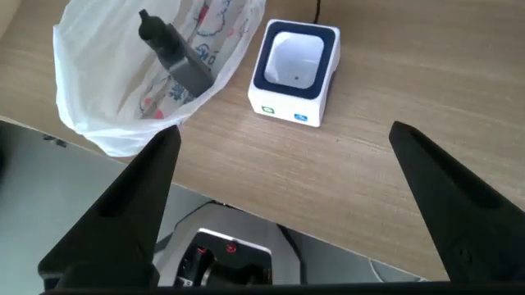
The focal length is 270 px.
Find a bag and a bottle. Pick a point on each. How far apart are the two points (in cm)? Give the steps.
Bag: at (120, 98), depth ≈ 42.5 cm
Bottle: at (181, 61), depth ≈ 32.5 cm
Offset across the image ≈ 13.0 cm
Depth offset = 42.5 - 32.5 = 10.0 cm
Total distance = sqrt(offset across the image^2 + depth offset^2) = sqrt(13.0^2 + 10.0^2) = 16.4 cm
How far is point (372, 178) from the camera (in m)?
0.332
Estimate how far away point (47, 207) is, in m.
1.336
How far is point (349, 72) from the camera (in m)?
0.374
